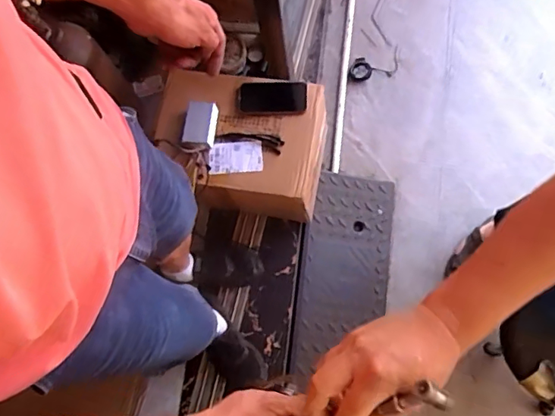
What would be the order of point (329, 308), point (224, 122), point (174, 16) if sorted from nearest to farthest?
point (174, 16), point (224, 122), point (329, 308)

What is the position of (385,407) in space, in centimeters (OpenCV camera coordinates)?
(9.2, 16.9, 43.5)

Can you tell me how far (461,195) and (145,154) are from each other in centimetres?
104.9

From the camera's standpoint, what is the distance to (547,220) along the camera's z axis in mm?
444

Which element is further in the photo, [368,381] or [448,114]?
[448,114]

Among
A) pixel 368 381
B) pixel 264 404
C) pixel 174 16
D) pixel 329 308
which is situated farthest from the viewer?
pixel 329 308

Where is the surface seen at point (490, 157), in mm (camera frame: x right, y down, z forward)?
(646, -151, 1544)

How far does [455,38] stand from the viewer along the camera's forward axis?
5.345 feet

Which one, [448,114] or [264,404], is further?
[448,114]

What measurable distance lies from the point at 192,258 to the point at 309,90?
0.516 metres

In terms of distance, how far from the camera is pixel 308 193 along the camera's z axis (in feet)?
3.957

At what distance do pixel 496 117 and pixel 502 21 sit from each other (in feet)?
1.018

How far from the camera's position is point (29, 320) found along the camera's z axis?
400 millimetres

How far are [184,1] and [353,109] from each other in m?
1.004

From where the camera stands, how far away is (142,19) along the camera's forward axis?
23.56 inches

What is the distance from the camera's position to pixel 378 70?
1.590 meters

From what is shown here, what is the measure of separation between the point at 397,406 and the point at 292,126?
862 millimetres

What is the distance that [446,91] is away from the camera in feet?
5.257

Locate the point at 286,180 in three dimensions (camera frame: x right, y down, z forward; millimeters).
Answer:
(21, -63, 1175)

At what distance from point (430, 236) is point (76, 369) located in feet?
3.613

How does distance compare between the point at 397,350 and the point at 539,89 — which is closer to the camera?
the point at 397,350

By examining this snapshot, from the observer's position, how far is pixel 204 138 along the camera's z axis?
47.66 inches

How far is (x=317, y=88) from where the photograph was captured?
1.234 m
